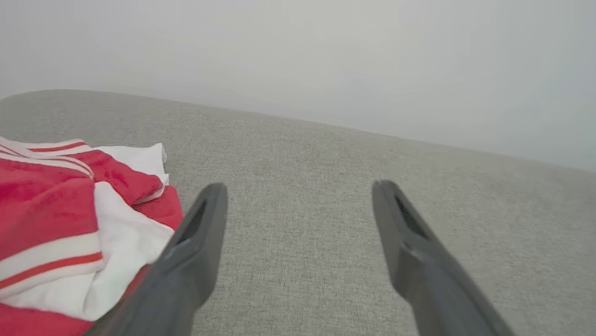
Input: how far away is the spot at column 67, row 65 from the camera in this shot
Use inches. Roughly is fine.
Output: 21 inches
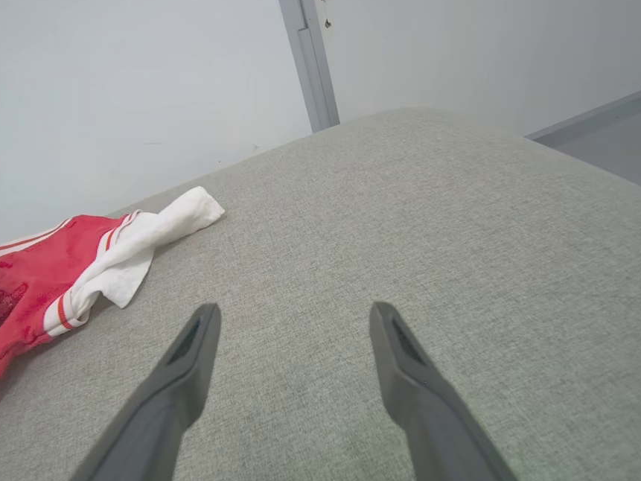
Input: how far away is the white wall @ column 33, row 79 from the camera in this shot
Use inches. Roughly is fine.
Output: 18 inches
